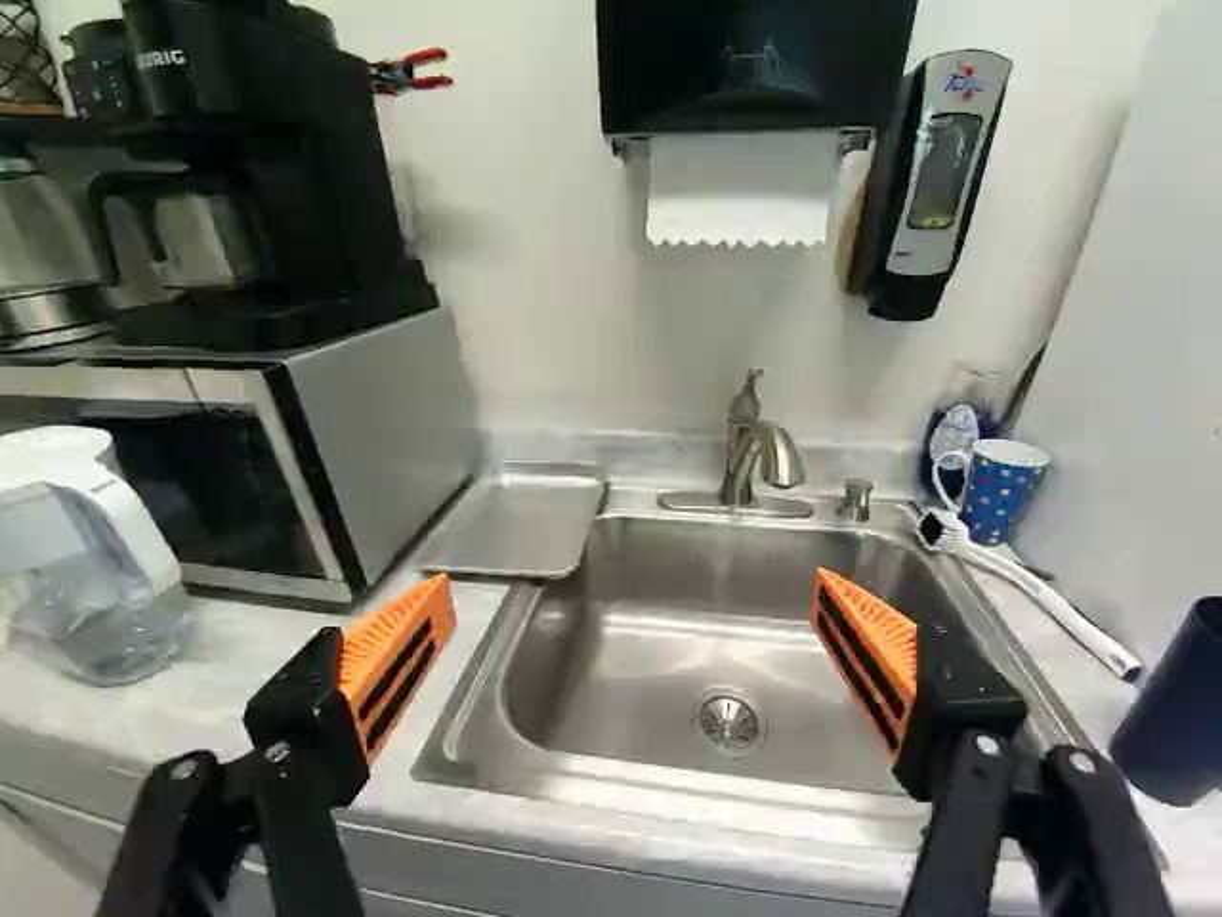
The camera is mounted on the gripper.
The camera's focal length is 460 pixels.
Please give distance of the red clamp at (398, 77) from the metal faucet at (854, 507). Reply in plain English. Somewhere around 86.5 cm.
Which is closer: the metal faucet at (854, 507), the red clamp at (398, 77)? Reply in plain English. The red clamp is closer to the camera.
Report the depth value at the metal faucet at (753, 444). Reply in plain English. It's roughly 66.0 cm from the lens.
